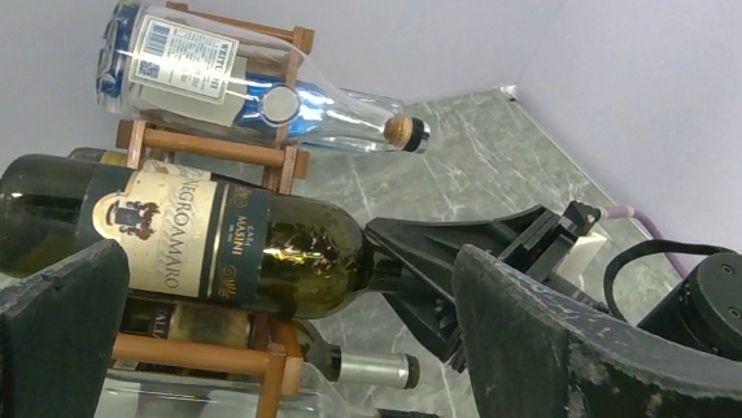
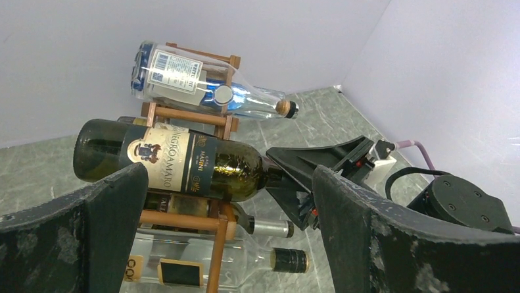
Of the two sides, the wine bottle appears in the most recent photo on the left.
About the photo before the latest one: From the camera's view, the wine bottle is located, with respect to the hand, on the left.
